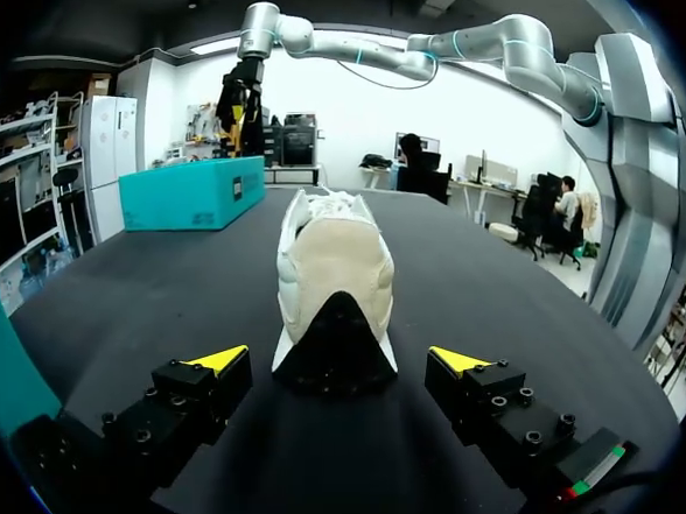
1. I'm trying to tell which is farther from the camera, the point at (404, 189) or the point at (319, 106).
The point at (319, 106).
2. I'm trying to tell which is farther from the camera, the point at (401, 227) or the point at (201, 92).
The point at (201, 92).
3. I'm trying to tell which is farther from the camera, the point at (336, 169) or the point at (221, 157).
The point at (336, 169).
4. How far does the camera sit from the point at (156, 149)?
245 centimeters.
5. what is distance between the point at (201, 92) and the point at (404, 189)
312 centimeters.
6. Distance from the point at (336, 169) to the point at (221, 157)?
147 centimeters.
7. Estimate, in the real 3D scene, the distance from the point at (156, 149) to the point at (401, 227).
361 centimeters.
